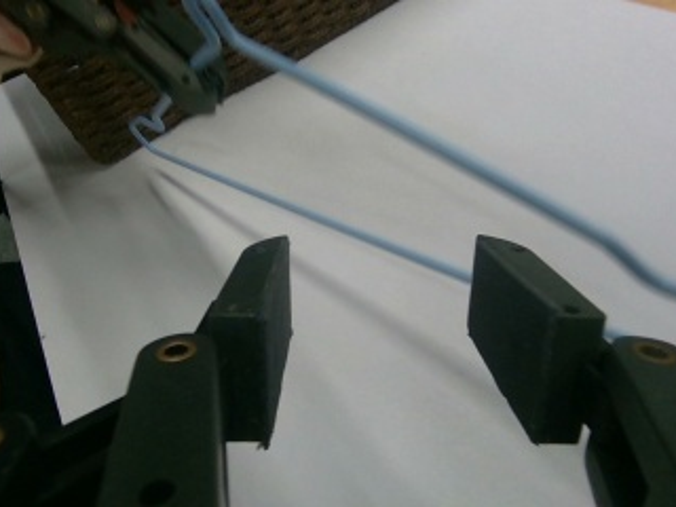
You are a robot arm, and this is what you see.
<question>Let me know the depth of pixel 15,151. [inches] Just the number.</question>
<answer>17</answer>
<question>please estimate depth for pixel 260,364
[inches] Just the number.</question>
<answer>3</answer>
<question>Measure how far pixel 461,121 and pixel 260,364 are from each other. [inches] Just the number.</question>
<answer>11</answer>
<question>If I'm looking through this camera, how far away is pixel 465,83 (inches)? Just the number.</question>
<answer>14</answer>
